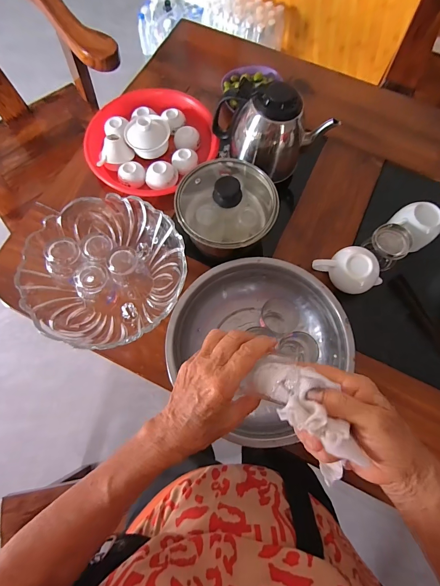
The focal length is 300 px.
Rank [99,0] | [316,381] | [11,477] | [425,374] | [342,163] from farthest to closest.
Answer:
[99,0] > [11,477] > [342,163] > [425,374] > [316,381]

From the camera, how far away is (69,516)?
25.1 cm

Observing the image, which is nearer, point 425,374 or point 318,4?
point 425,374

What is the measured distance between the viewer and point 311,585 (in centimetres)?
23.7

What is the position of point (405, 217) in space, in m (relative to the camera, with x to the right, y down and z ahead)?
(0.319, -0.130, 0.522)

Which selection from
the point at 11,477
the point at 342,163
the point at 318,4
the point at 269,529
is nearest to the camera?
the point at 269,529

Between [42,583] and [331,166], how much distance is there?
0.71 m

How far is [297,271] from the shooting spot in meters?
0.47

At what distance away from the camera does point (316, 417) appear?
23.4 centimetres

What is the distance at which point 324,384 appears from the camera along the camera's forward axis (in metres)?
0.27

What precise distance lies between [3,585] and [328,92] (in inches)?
35.19

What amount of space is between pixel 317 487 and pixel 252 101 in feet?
2.19

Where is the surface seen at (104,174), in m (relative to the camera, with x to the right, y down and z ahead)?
(-0.221, -0.228, 0.584)

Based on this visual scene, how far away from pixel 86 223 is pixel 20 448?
105.5 cm

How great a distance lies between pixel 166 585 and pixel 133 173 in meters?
0.58

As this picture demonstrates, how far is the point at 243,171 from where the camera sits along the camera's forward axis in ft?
1.77

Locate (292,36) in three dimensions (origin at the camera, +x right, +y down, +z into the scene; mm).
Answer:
(335, -1185, 1402)

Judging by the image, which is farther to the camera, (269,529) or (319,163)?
(319,163)

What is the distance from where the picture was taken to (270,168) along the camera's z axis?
564 millimetres

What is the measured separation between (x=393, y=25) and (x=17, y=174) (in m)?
1.53

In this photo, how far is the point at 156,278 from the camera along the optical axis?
48.7cm

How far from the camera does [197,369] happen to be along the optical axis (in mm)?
292

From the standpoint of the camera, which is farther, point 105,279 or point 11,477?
point 11,477
